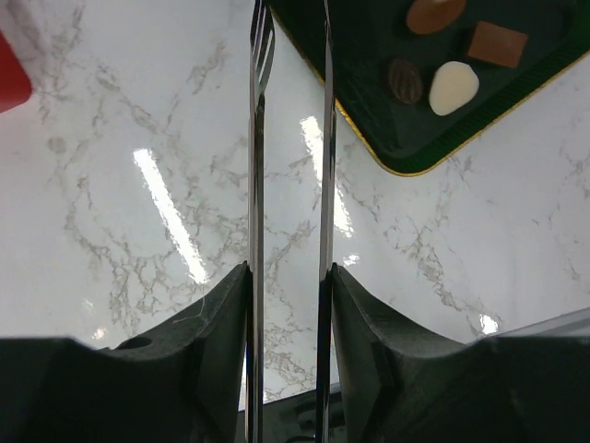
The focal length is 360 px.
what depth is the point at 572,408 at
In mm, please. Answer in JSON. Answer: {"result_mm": 31}
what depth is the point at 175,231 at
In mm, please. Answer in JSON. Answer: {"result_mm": 285}
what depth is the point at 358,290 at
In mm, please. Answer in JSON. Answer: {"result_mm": 112}
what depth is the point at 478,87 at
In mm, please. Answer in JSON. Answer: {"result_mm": 258}
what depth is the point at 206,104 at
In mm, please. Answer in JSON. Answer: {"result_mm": 255}
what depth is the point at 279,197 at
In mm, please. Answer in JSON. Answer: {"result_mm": 280}
